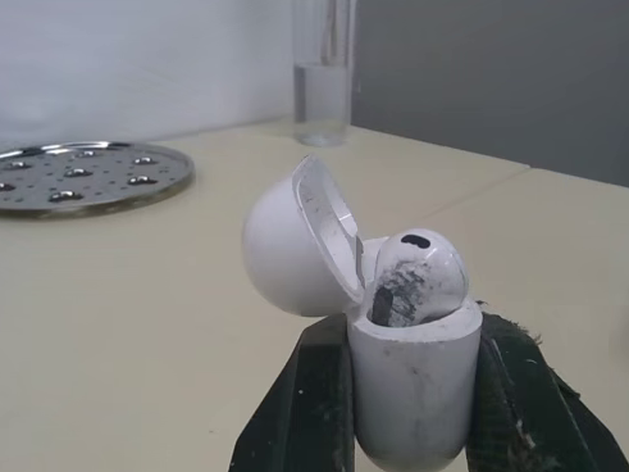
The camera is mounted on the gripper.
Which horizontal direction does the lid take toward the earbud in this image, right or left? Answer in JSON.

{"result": "right"}

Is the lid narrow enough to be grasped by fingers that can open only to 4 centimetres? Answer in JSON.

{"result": true}

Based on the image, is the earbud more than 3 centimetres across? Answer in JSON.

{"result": false}

